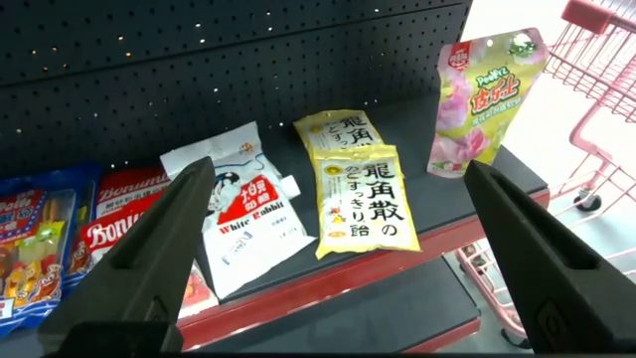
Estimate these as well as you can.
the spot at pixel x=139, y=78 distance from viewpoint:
455 millimetres
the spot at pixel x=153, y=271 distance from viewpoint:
80 millimetres
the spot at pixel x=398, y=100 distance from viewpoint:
649 millimetres
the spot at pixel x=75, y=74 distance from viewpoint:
427 millimetres
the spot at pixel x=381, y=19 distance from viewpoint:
525 millimetres
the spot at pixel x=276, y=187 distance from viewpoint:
454 millimetres
